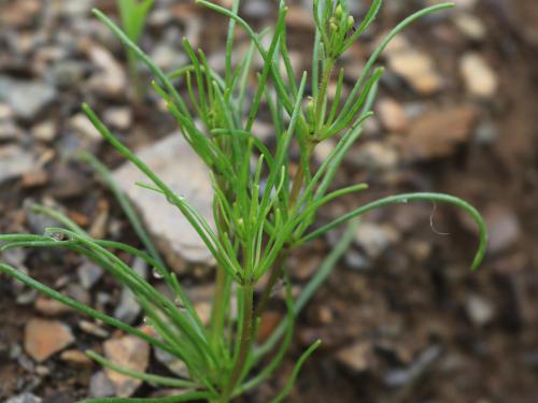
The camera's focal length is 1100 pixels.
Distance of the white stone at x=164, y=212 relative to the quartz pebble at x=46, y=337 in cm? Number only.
6
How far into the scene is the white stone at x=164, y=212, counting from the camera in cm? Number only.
36
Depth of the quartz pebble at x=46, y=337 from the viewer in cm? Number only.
33
